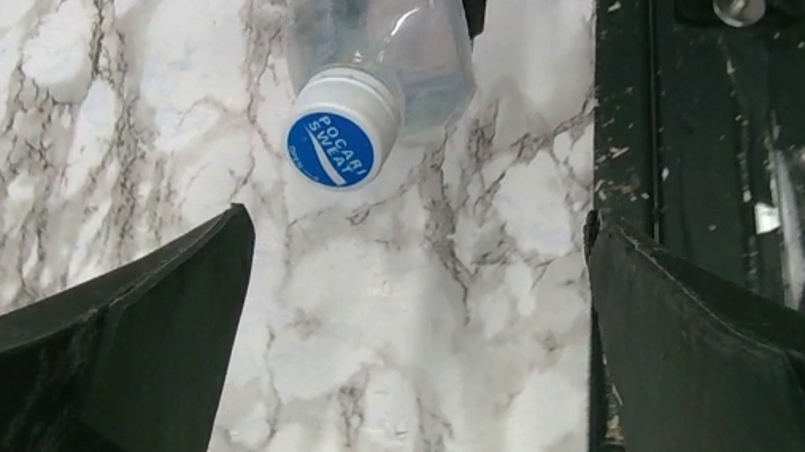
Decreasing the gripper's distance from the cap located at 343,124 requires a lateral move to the left.
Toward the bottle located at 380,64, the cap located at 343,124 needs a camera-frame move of 1 centimetre to the right, 2 centimetres up and 2 centimetres forward.
